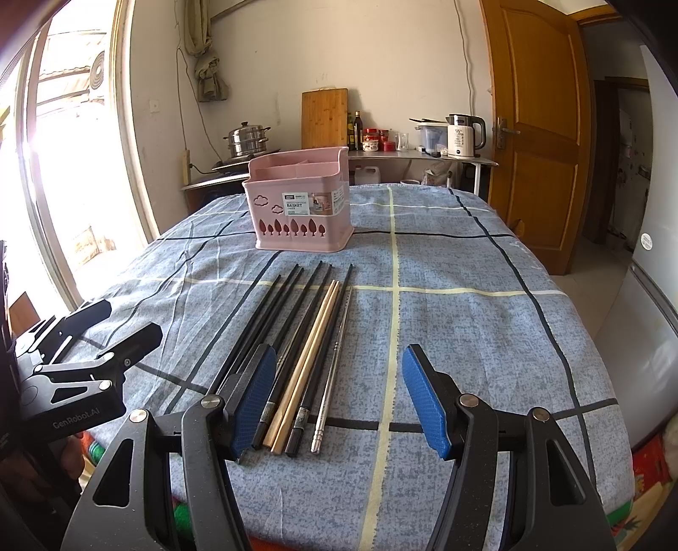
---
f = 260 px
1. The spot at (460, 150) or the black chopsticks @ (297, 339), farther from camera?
the spot at (460, 150)
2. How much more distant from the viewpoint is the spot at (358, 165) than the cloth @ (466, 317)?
1317 millimetres
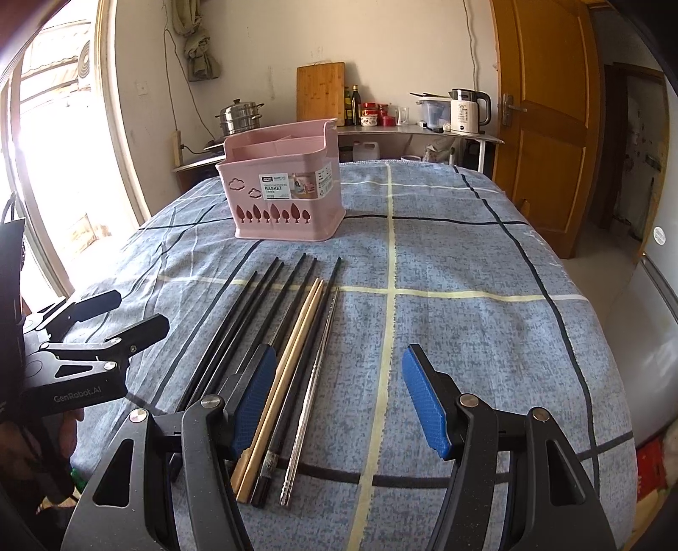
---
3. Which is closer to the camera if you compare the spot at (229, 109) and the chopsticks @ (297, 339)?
the chopsticks @ (297, 339)
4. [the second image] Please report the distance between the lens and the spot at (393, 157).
1499 millimetres
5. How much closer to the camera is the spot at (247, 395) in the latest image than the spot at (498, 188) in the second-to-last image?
1137 millimetres
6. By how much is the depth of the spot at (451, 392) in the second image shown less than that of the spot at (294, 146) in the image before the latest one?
1539 millimetres
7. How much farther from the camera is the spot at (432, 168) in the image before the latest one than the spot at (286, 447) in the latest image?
1211 millimetres
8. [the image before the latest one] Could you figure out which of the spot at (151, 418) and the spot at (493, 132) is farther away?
the spot at (493, 132)
